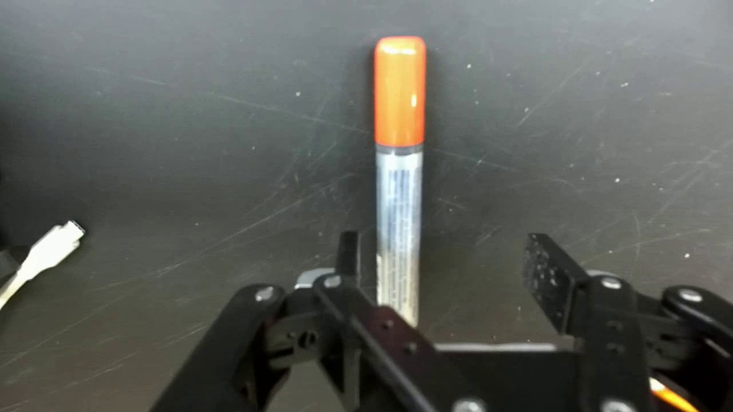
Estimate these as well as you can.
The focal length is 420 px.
- The red marker seen at (400,188) is how far from the camera? Reply in plain English.
- The red marker seen at (400,188) sits about 0.159 m away.
- At what distance from the camera does the point at (61,319) appear? Reply in plain English.
- It's about 0.202 m away.
- Between the point at (23,60) and the point at (651,265), which is further from where the shot was taken? Reply in plain English.
- The point at (651,265) is the farther one.
- How far off is the point at (593,197) from whoever took this picture? Reply in plain English.
- Close to 0.177 m.
- Distance, the point at (593,197) to the red marker seen at (400,188)? Reply in plain English.
- The distance is about 0.085 m.
- Distance from camera to the point at (249,123): does it exceed 0.1 m?
- yes
- Let me know whether the point at (363,56) is farther from the camera than 0.093 m.
- yes
